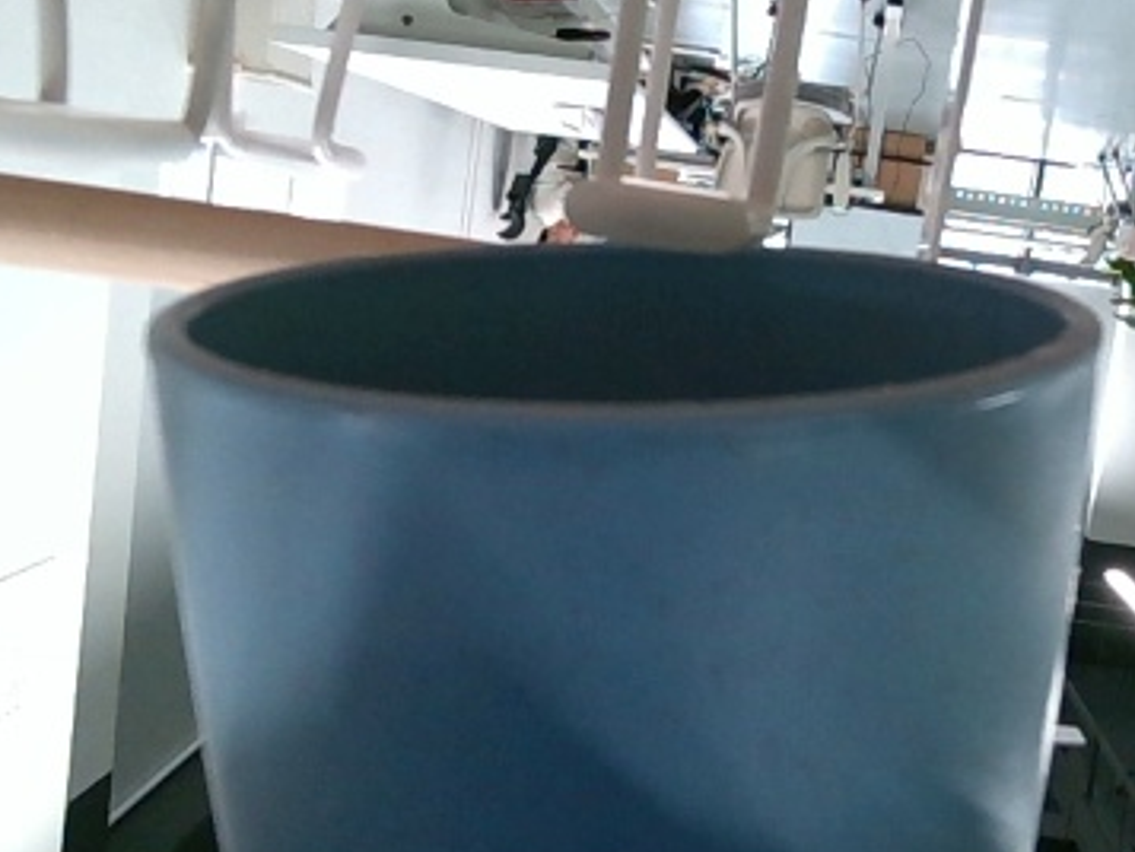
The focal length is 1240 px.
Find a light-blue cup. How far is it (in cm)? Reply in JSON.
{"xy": [631, 586], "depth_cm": 7.7}
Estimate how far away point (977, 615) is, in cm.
8.8
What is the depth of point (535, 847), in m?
0.082
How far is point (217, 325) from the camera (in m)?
0.108
